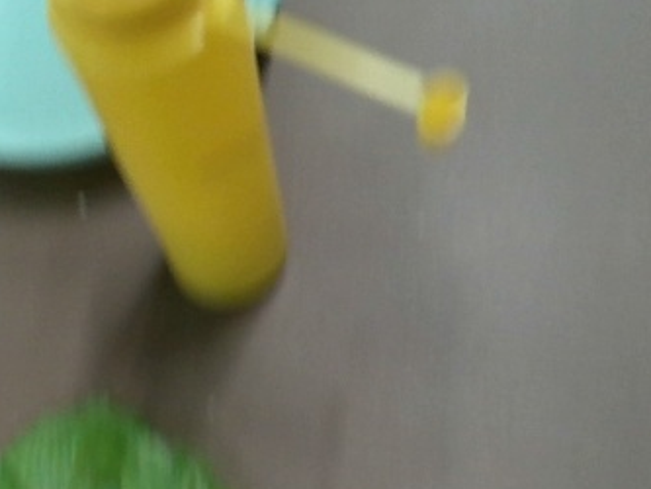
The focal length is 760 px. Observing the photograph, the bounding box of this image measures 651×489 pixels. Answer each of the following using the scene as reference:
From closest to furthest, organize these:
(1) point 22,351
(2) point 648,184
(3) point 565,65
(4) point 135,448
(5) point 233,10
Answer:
1. (5) point 233,10
2. (4) point 135,448
3. (1) point 22,351
4. (2) point 648,184
5. (3) point 565,65

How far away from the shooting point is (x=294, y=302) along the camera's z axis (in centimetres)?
28.7

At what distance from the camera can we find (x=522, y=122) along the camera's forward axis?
0.319m

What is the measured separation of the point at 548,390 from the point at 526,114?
11.4 cm

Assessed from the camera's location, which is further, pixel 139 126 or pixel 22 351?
pixel 22 351

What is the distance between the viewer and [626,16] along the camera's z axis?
0.341m

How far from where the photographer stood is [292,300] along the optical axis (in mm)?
288

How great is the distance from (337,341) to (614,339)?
0.096 meters

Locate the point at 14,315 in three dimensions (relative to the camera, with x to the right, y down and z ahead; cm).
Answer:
(-12.4, 2.8, 28.8)

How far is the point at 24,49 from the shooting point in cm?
34.2

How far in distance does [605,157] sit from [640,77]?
0.041 metres

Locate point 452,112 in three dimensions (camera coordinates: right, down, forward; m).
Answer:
(0.026, -0.027, 0.168)

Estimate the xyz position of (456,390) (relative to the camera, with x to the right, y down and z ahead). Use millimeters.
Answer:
(45, 51, 270)

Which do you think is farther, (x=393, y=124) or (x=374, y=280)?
(x=393, y=124)

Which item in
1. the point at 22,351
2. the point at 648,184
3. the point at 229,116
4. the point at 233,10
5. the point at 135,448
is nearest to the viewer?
the point at 233,10

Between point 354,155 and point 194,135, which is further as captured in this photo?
point 354,155

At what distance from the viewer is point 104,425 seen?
0.257 m

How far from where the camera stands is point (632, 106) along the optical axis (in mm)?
321

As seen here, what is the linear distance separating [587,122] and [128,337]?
0.198 meters

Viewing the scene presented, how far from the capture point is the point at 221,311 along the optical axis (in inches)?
11.29

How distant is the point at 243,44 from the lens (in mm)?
190

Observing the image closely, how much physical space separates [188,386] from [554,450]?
0.420 feet

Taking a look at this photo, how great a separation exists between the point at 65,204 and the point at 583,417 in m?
0.215
